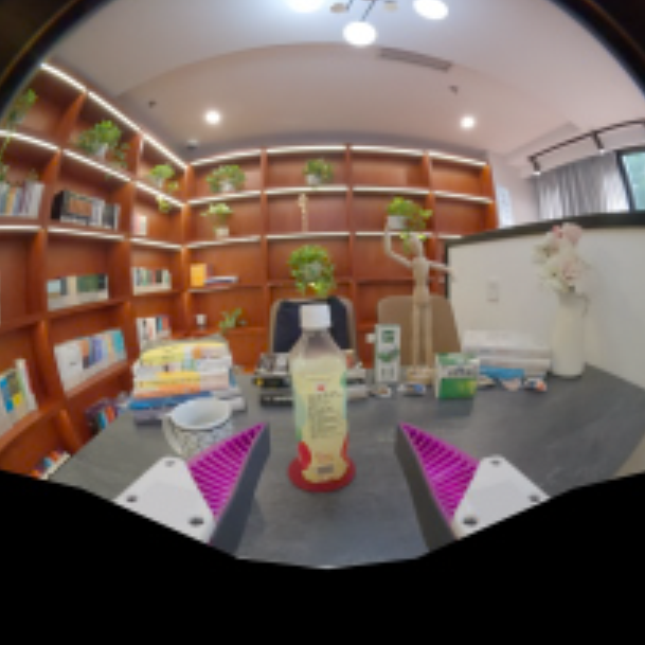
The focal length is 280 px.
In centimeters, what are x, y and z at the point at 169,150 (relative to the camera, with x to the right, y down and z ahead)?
(-134.5, -148.1, 178.6)

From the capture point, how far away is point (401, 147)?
2286mm

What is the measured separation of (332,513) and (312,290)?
7.588 feet

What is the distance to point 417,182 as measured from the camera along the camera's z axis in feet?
8.265

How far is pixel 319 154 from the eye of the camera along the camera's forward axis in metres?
2.388

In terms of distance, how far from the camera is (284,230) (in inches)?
99.71

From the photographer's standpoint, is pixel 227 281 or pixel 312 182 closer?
pixel 312 182

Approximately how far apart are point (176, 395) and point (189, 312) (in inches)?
90.28

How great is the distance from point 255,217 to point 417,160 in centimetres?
180.3

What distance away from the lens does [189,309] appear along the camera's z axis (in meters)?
2.503

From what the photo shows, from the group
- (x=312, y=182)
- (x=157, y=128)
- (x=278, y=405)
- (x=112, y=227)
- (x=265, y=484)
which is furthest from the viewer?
(x=312, y=182)

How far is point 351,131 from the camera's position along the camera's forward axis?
2.222m

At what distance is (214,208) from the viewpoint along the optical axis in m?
2.269

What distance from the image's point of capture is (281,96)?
1.596 metres

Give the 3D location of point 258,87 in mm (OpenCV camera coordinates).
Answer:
(-484, -1722, 1430)

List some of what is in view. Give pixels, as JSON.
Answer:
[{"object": "clear plastic bottle", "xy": [319, 398]}, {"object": "dark grey table", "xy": [560, 433]}]

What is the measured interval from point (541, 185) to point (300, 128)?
2.738m

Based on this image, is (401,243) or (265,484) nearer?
(265,484)
